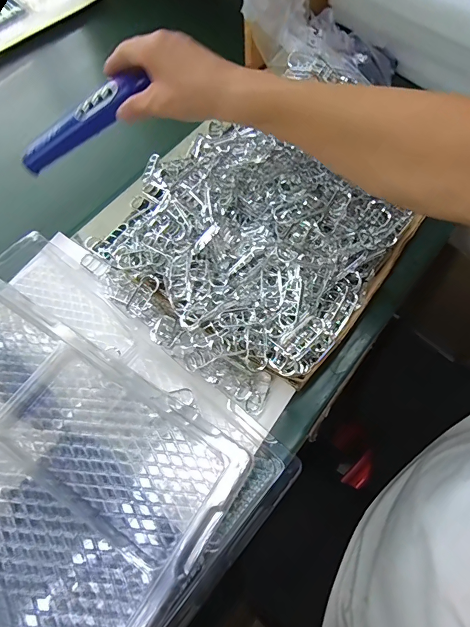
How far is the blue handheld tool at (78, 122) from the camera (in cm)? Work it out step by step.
Edge pixels: (27, 170), (145, 72)
Real size across the line of sight ≈ 16.6 cm
Apparent size = sqrt((145 - 27)^2 + (170 - 72)^2) = 153 px
Focal length ≈ 380 px
Depth = focal length * real size / apparent size = 380 * 16.6 / 153 = 41.2 cm
